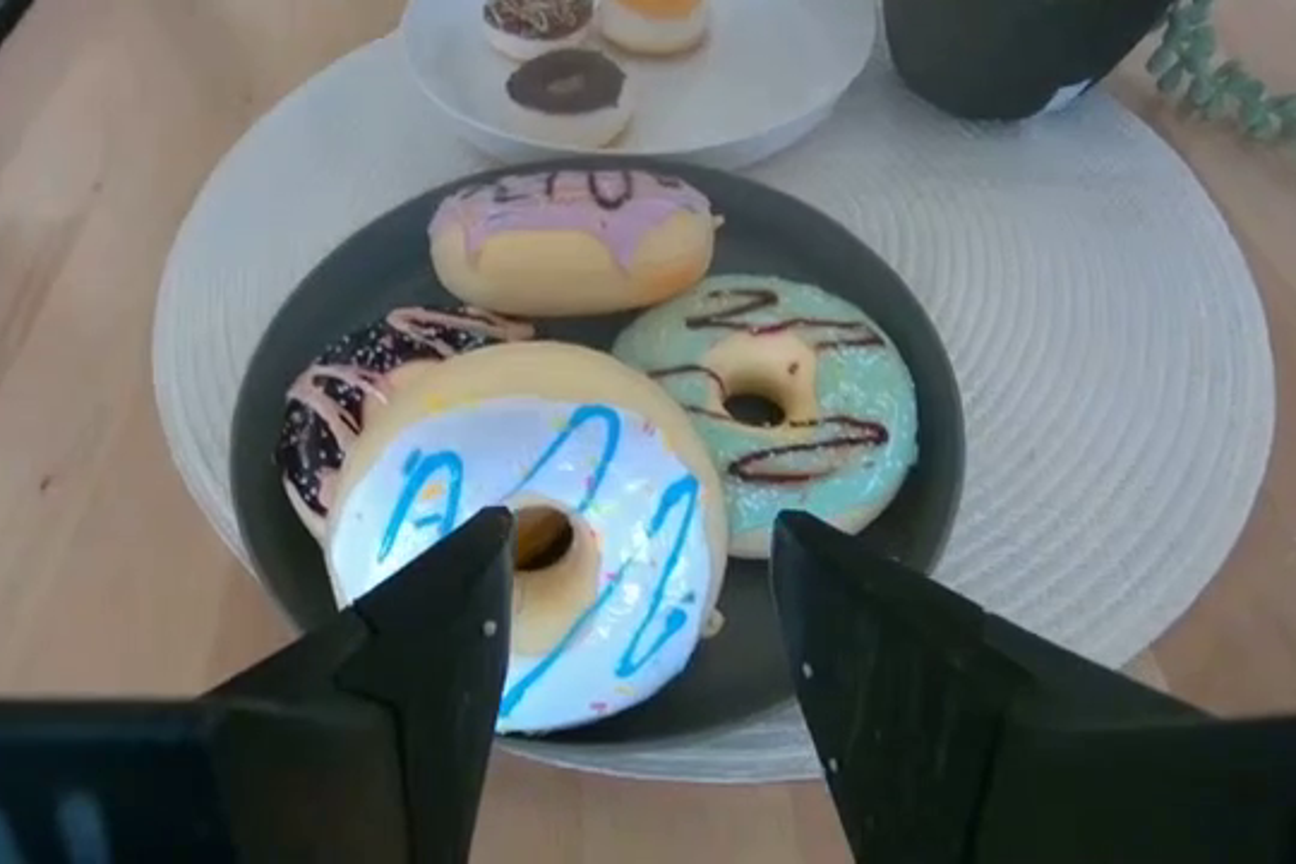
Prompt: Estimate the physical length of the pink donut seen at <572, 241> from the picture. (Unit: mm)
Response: I'd guess 79 mm.

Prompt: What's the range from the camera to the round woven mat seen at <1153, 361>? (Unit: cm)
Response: I'd estimate 23.3 cm.

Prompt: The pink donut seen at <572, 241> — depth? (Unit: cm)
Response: 20.2 cm, roughly.

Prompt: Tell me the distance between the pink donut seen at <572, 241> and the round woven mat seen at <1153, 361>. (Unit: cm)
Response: It's about 18.0 cm.

